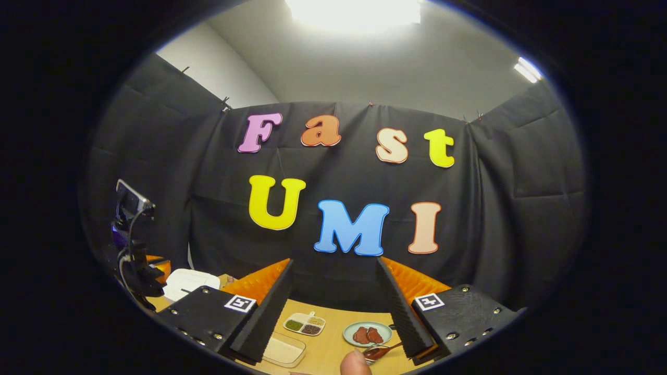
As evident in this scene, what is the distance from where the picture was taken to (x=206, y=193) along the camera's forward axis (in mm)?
879

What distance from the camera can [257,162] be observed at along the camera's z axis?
89.7 centimetres

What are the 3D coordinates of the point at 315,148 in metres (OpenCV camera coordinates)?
(-0.112, -0.265, 0.898)

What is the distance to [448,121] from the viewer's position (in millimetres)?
889

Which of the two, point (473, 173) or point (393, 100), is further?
point (393, 100)

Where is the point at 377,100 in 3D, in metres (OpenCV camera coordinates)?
(0.726, -1.771, 2.481)

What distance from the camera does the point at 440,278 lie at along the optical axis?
0.67 metres

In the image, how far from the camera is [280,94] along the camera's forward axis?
2507 millimetres

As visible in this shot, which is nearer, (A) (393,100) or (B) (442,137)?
(B) (442,137)

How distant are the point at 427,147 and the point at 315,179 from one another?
26.94 inches

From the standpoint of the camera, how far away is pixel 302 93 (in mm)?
2487

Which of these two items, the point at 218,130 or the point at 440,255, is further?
the point at 218,130

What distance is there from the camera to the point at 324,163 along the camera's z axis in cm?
87.8

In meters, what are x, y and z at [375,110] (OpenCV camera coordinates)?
(0.256, -0.578, 0.943)

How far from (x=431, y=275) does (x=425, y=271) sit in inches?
2.18

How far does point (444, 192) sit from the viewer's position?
0.79 metres

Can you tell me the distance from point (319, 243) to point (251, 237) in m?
0.39

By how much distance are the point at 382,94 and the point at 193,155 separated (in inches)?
108.40

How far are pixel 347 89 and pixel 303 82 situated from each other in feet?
2.45

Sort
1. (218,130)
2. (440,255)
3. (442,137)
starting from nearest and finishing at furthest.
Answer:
(440,255)
(442,137)
(218,130)

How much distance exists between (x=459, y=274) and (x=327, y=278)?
2.445 ft

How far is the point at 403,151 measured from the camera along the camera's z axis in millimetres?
866

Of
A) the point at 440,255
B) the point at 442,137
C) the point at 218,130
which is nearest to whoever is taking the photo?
the point at 440,255
